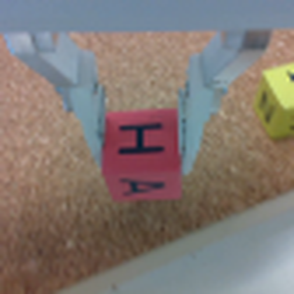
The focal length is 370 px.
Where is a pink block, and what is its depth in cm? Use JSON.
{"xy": [141, 159], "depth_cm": 18.2}
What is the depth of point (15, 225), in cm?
22.9
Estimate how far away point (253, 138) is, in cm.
25.9
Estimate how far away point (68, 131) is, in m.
0.265
